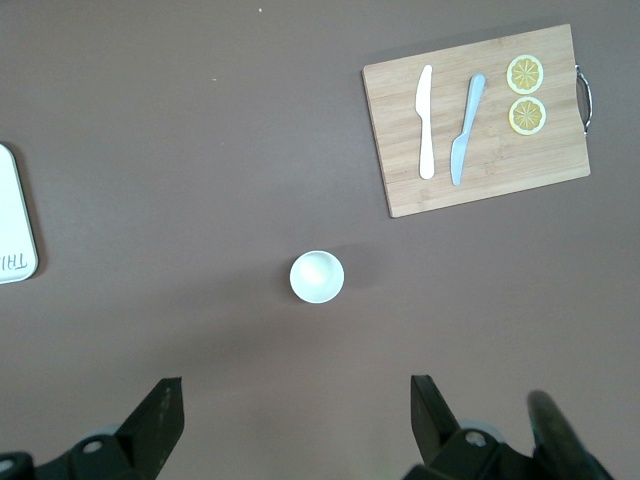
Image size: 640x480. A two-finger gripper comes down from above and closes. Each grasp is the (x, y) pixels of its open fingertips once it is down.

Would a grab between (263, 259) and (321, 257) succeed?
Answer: No

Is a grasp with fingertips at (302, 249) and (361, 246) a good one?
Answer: No

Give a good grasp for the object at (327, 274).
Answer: [[286, 275], [345, 270]]

